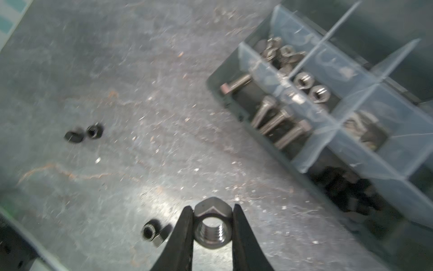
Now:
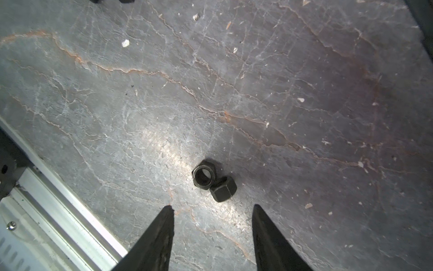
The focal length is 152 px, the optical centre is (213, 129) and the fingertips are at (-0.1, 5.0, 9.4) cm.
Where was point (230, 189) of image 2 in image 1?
[162, 236]
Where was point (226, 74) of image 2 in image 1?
[154, 164]
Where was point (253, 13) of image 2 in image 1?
[163, 130]
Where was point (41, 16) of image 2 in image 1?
[49, 155]
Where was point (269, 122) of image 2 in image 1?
[182, 187]
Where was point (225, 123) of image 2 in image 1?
[159, 194]
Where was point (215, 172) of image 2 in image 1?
[155, 227]
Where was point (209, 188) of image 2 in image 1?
[152, 239]
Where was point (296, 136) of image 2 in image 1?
[199, 191]
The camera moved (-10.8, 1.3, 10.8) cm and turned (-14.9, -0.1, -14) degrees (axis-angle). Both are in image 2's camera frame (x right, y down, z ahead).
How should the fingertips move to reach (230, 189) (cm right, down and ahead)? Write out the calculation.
In image 1: (162, 236)
Lens distortion: small
Without the rotation = (162, 236) rotated by (14.9, 0.1, 14) degrees = (151, 172)
Shift in x = 151 - 230 = -79 px
Pixels from centre = 151 - 213 = -62 px
Depth = (focal length · move right - pixels from centre · move ahead) / shift = (152 · (-10.8) - (-62) · 10.8) / (-79) = (-1641.6 - (-669.6)) / (-79) = -972 / (-79) = 12.3 cm
Right of the camera ≈ 1.4 cm
Down from the camera ≈ 4.5 cm
From the fingertips = (right, down, depth) - fingertips = (1.4, 4.5, 12.3) - (-0.1, 5.0, 9.4) = (1.5, -0.5, 2.9) cm
If I closed now, would that point be between the fingertips? no
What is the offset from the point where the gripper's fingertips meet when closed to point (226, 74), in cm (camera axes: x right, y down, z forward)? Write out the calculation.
In image 1: (154, 164)
Lens distortion: small
Without the rotation = (154, 164) rotated by (14.9, 0.1, 14) degrees = (153, 109)
Shift in x = 153 - 226 = -73 px
Pixels from centre = 153 - 213 = -60 px
Depth = (focal length · move right - pixels from centre · move ahead) / shift = (152 · (-10.8) - (-60) · 10.8) / (-73) = (-1641.6 - (-648)) / (-73) = -993.6 / (-73) = 13.6 cm
Right of the camera ≈ 1.2 cm
Down from the camera ≈ -4.7 cm
From the fingertips = (right, down, depth) - fingertips = (1.2, -4.7, 13.6) - (-0.1, 5.0, 9.4) = (1.3, -9.7, 4.2) cm
If I closed now, would that point be between the fingertips? no
